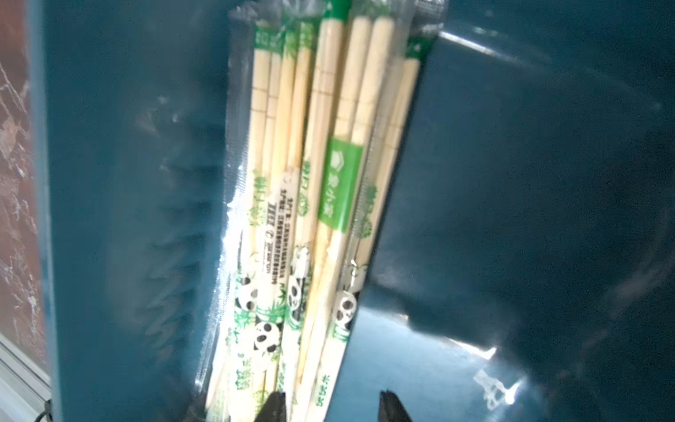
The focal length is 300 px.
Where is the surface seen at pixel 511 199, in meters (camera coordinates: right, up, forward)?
(0.052, 0.003, 0.091)

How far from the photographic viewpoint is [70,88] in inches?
2.80

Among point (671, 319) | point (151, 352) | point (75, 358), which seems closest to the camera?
point (671, 319)

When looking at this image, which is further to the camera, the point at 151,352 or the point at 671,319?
the point at 151,352

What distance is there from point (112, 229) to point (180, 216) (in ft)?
0.080

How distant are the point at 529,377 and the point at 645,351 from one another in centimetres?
3.2

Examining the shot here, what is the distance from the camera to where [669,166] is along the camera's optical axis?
7.5cm

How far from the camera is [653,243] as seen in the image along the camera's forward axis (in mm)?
78

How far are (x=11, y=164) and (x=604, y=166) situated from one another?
330 mm

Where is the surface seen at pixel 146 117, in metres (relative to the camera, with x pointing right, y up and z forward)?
(-0.057, 0.026, 0.090)

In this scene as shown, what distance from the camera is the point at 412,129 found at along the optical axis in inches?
3.87

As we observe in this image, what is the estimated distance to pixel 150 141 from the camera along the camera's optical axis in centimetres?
9.3

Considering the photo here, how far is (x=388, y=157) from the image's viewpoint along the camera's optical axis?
9.5cm

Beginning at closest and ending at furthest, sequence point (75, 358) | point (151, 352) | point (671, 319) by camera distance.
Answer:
point (671, 319)
point (75, 358)
point (151, 352)

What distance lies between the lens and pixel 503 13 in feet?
0.273

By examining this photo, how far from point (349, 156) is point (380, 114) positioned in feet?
0.046

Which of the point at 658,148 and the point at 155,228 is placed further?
the point at 155,228

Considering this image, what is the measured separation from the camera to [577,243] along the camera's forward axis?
86 millimetres

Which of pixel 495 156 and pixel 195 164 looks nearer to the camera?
pixel 495 156

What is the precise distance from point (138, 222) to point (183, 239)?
0.071 ft

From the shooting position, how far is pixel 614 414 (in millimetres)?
77

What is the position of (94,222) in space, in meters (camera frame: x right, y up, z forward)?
(-0.073, -0.003, 0.087)

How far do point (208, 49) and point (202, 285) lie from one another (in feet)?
0.306
